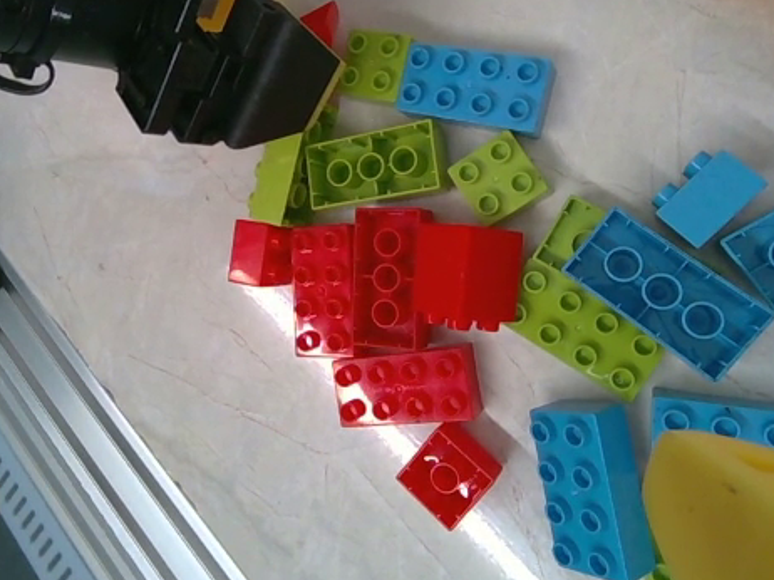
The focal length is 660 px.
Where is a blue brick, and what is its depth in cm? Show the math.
Pixel: (627, 265)
Endpoints: (642, 327), (693, 258)
Span in pixels = √((693 − 642)² + (327 − 258)²) = 86 px
Actual span ≈ 3.1 cm
Depth = focal length × actual span / span in pixels = 660 × 3.1 / 86 = 23.8 cm
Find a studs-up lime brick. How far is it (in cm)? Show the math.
Pixel: (498, 178)
Endpoints: (468, 200), (529, 159)
Span in pixels = √((529 − 468)² + (200 − 159)²) = 73 px
Actual span ≈ 3.1 cm
Depth = focal length × actual span / span in pixels = 660 × 3.1 / 73 = 28.0 cm
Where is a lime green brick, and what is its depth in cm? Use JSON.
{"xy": [568, 321], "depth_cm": 27.5}
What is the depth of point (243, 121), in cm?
26.8
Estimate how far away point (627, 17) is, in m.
0.278
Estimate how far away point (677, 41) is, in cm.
26.9
